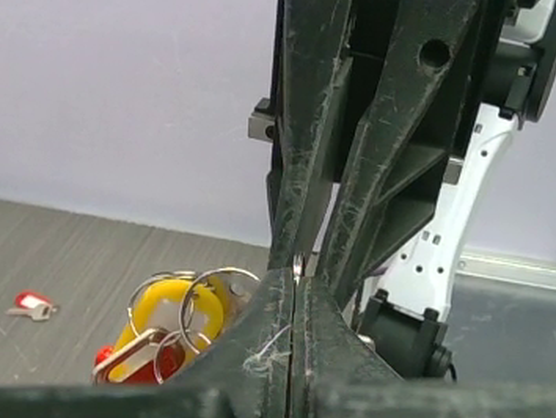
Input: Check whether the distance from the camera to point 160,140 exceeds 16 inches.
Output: yes
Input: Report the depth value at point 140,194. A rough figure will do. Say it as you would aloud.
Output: thirty-six inches
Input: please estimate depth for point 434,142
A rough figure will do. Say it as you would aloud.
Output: eight inches
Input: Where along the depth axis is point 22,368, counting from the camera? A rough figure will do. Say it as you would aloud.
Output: twenty-six inches
